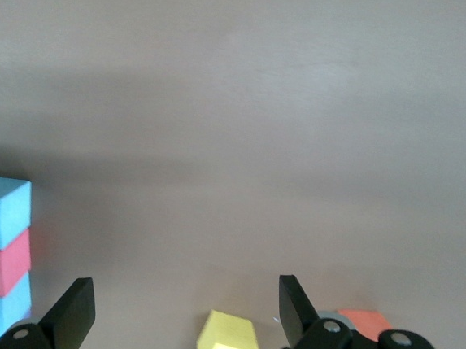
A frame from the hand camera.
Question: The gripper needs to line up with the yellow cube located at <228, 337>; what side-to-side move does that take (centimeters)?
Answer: 3.9 cm right or so.

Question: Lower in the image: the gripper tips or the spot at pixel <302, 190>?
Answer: In the image, the gripper tips appear lower than the spot at pixel <302, 190>.

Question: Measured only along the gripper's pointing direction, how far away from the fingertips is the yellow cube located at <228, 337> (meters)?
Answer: The yellow cube located at <228, 337>: 0.221 m.

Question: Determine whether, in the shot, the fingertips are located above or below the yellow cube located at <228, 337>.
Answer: The fingertips appear above the yellow cube located at <228, 337> in the shot.

